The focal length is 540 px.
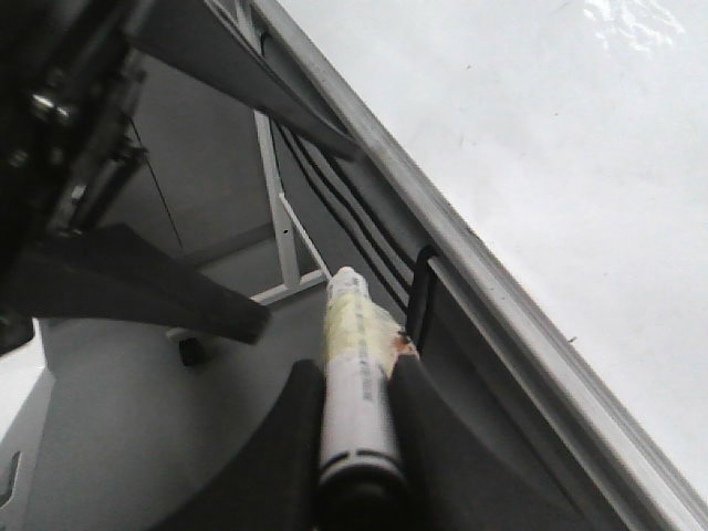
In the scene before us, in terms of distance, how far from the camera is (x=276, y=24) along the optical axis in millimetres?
508

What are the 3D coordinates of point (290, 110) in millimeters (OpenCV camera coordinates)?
(-19, -40, 151)

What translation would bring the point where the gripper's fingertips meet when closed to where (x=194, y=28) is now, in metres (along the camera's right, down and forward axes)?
(-0.043, -0.090, 0.025)

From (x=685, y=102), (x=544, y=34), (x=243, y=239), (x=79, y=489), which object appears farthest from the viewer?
(x=243, y=239)

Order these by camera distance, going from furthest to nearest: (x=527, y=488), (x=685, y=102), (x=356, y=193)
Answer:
(x=356, y=193) → (x=685, y=102) → (x=527, y=488)

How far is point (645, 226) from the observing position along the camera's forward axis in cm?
26.0

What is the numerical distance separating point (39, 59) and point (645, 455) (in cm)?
28.2

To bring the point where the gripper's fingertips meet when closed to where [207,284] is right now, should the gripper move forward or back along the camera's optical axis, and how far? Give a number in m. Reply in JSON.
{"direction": "forward", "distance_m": 0.060}

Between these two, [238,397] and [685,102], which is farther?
[238,397]

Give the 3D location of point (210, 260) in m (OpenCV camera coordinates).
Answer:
(-0.368, 0.016, 1.352)

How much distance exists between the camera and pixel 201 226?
126.2cm

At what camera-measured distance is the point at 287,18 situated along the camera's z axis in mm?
500

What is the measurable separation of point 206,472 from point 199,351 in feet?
0.895

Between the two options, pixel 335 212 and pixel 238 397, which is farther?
pixel 238 397

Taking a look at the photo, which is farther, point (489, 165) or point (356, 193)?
point (356, 193)

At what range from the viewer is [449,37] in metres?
0.354

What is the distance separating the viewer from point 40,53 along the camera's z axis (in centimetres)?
14.3

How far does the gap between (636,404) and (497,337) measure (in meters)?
0.100

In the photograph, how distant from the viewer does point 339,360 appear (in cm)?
11.6

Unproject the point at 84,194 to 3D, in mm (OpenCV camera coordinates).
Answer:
(-88, -19, 176)

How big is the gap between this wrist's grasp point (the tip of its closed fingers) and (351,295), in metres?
0.044

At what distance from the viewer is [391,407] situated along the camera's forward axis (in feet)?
0.324

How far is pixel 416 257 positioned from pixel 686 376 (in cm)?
26.4

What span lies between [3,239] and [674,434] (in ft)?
0.896

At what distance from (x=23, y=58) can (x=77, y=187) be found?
42mm

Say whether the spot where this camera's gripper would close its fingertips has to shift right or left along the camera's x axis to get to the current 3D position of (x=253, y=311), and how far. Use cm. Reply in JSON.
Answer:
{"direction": "left", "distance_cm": 3.4}

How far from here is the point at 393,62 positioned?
0.394 meters
